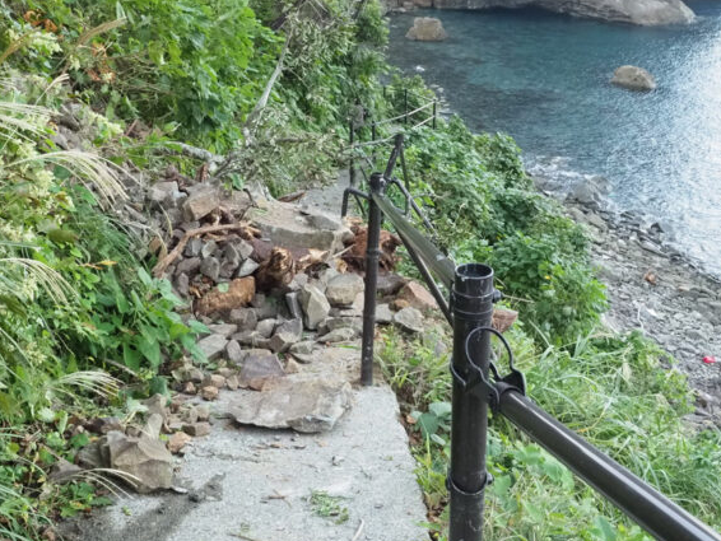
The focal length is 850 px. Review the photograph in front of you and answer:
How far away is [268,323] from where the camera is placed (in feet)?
13.9

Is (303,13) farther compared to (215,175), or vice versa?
(303,13)

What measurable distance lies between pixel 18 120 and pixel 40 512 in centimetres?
118

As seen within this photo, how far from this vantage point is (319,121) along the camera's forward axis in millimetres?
10058

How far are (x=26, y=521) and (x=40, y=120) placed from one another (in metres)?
1.24

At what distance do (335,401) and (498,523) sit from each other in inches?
37.1

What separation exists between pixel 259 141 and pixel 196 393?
2.21 m

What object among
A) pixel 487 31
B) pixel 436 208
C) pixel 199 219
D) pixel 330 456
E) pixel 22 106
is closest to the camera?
pixel 22 106

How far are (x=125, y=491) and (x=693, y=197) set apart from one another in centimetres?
1812

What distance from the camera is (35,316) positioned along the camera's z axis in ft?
9.14

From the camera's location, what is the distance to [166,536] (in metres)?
2.69

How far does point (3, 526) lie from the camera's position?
2.54 m

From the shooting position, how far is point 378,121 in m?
11.9

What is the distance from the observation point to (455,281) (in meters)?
1.62

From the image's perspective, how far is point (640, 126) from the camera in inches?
921

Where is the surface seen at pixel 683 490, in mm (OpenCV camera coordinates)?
(1929, 1305, 5332)

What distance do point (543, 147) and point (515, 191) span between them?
1161 cm

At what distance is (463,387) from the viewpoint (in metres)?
1.59

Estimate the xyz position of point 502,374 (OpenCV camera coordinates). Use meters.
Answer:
(0.24, 0.18, 1.51)

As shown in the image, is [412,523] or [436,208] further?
[436,208]

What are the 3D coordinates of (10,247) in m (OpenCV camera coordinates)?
(-1.06, -0.07, 2.54)

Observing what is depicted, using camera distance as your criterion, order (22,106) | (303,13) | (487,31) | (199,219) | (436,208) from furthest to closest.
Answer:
1. (487,31)
2. (303,13)
3. (436,208)
4. (199,219)
5. (22,106)

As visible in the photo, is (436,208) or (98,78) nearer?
(98,78)
